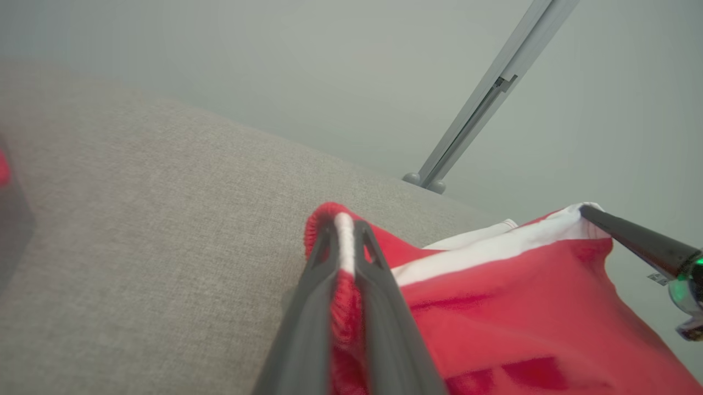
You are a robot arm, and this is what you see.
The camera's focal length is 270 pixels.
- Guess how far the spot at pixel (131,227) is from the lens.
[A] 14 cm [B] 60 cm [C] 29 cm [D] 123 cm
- [A]
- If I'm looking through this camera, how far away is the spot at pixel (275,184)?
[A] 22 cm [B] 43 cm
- [A]
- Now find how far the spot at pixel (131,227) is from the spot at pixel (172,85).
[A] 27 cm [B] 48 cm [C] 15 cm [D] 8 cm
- [B]
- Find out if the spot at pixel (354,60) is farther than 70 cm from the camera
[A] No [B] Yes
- [A]
